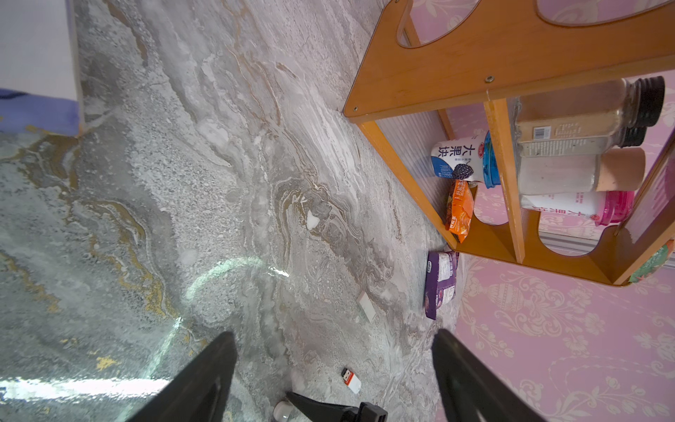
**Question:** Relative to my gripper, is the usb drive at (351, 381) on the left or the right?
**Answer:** Right.

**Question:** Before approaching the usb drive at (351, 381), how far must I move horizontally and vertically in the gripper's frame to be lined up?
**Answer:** 2.5 cm to the right / 28.2 cm down.

